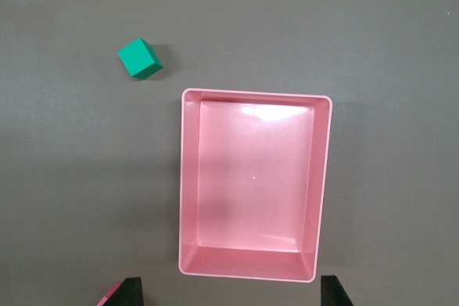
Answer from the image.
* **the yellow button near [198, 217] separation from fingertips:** Not in the image
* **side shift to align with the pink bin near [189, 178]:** 0.102 m left
